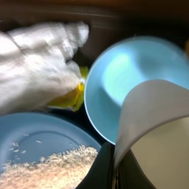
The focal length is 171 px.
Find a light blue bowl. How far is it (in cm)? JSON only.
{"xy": [139, 79], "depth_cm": 19.7}
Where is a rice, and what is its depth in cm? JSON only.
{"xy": [45, 168], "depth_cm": 24.3}
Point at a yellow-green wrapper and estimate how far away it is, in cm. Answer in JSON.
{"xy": [68, 97], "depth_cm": 20.7}
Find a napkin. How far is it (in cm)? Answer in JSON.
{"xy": [24, 63], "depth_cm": 19.4}
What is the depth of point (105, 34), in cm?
21.4
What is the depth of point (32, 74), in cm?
19.6
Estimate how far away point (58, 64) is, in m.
0.192
